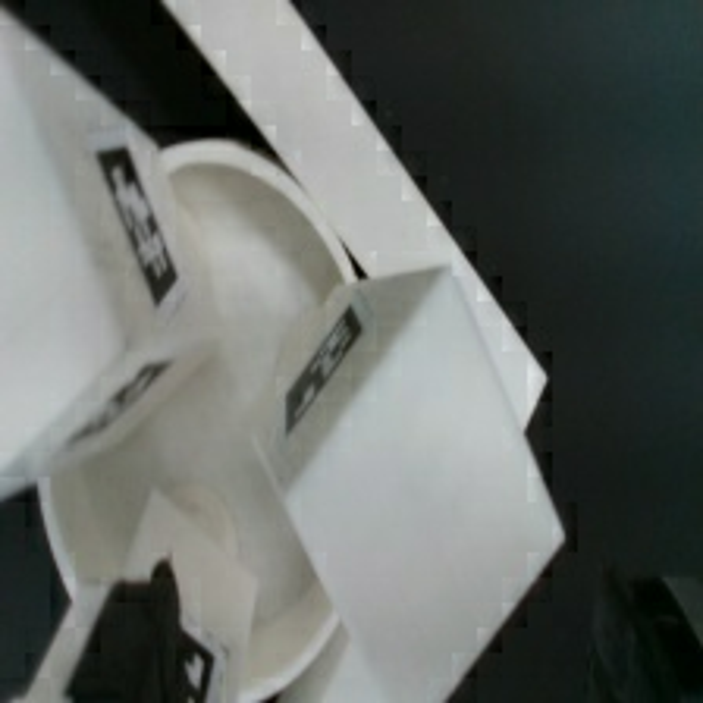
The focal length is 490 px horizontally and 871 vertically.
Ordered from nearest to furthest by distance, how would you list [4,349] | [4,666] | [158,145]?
1. [4,349]
2. [158,145]
3. [4,666]

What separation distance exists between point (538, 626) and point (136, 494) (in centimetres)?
15.6

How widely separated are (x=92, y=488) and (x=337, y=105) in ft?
0.34

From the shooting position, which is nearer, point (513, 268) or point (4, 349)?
point (4, 349)

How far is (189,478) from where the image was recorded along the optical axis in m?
0.17

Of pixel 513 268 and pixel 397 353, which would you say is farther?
pixel 513 268

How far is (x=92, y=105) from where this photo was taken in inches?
4.07

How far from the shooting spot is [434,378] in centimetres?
8.2

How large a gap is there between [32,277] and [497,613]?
0.08 meters

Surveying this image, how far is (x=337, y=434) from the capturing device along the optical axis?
8.2 centimetres

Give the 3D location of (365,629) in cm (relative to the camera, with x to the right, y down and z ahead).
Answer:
(0.2, 2.7, 8.6)

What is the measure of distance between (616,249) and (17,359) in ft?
0.60

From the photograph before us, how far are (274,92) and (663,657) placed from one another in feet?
0.36

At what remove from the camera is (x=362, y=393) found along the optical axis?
3.23 inches

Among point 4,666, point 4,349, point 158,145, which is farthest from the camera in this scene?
point 4,666

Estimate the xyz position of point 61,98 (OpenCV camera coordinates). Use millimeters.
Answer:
(-53, -25, 90)

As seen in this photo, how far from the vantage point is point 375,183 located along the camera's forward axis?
0.14 meters

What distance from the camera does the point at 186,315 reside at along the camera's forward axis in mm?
123

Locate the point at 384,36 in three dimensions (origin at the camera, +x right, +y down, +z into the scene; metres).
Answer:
(0.009, -0.057, 0.163)

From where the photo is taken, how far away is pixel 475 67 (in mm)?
168

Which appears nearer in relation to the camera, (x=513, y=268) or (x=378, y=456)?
(x=378, y=456)

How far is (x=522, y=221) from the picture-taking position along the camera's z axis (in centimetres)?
17.7

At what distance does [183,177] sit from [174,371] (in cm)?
3.3
